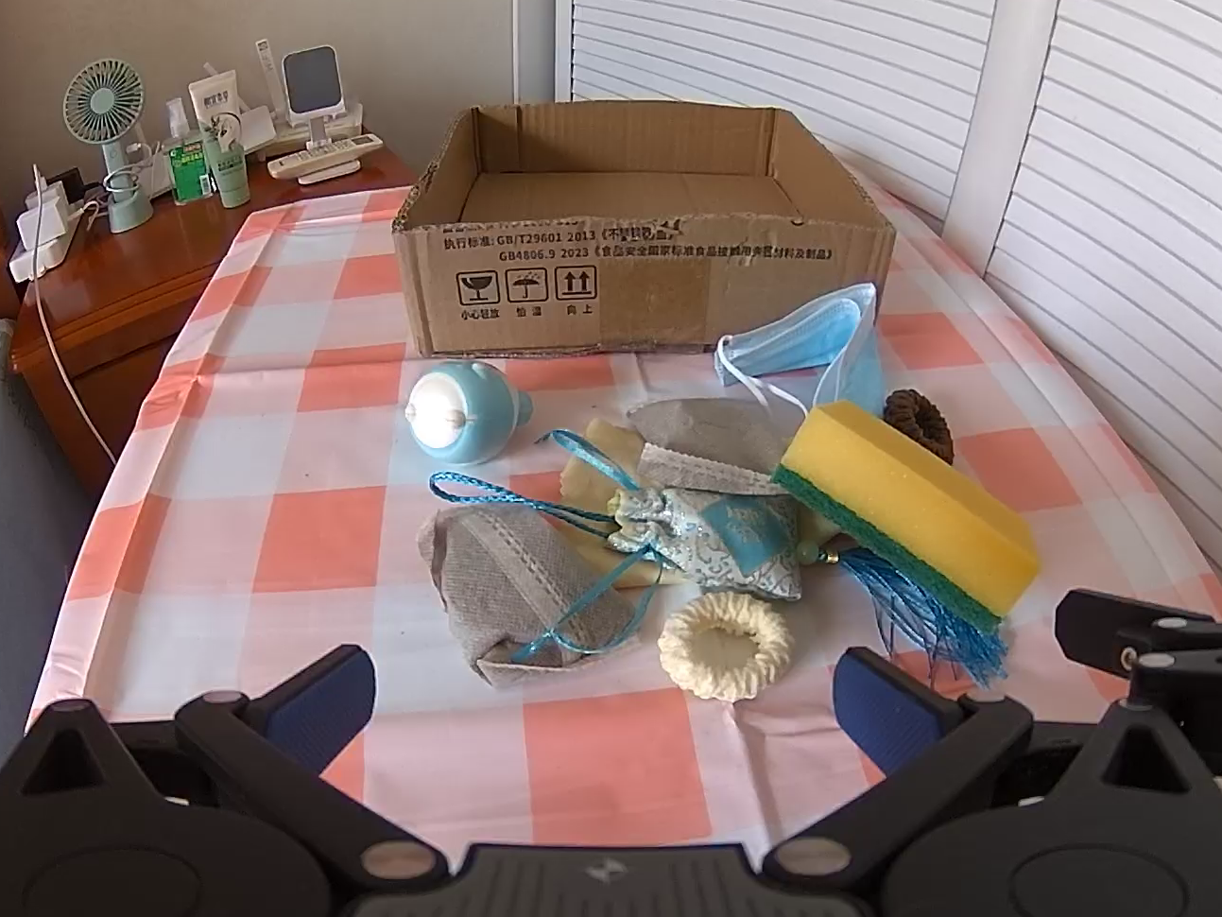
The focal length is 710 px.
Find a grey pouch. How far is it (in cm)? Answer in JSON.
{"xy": [506, 578], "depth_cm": 24.3}
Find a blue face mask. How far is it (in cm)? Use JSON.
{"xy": [831, 335], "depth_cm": 33.9}
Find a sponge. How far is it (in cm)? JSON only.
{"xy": [851, 467], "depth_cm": 23.1}
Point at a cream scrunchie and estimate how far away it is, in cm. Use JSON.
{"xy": [695, 659], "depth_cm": 22.9}
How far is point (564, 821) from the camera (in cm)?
20.5
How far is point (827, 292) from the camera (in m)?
0.347
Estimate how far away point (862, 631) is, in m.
0.255
